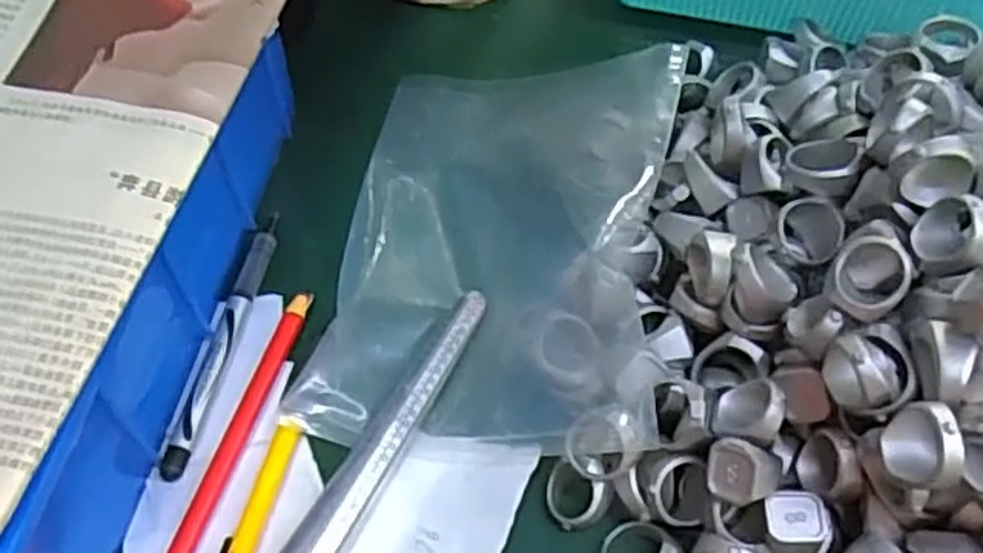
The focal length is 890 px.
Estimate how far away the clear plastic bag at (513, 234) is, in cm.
37.0
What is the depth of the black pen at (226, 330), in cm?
35.4
